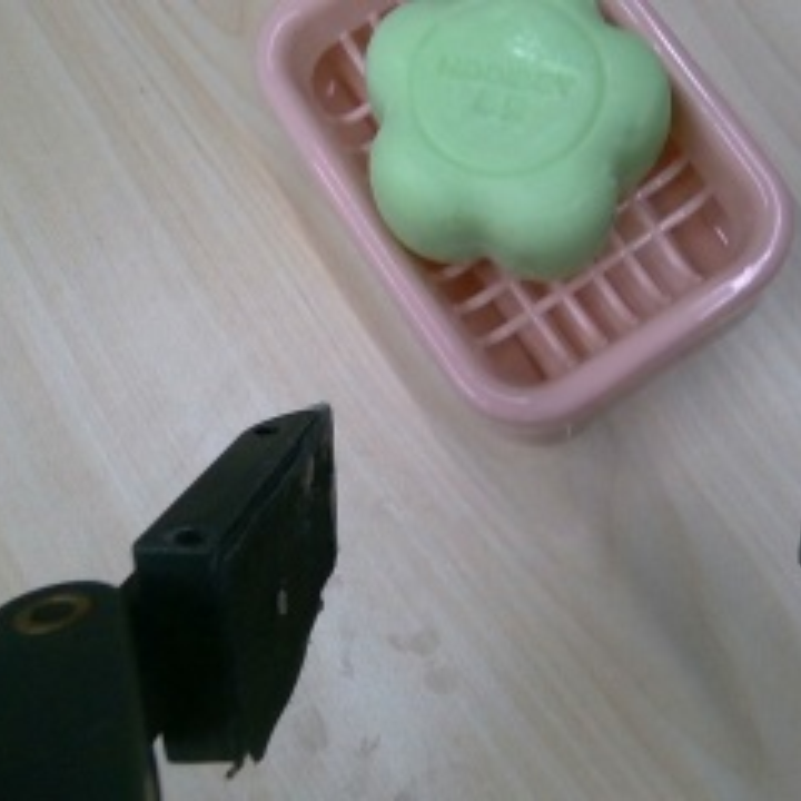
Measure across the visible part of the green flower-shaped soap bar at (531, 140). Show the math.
True size ≈ 5.8 cm
Edge pixels: (375, 140), (662, 140)
Size in the image = 662 - 375 = 287 px
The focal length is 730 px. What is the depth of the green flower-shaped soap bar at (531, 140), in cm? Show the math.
Distance from the camera = focal length × true size / size in the image = 730 × 5.8 / 287 = 14.8 cm
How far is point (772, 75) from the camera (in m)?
0.192
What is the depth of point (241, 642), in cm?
6.8
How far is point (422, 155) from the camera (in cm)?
14.3
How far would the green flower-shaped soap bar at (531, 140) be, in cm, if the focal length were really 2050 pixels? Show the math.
Distance from the camera = focal length × true size / size in the image = 2050 × 5.8 / 287 = 41.4 cm
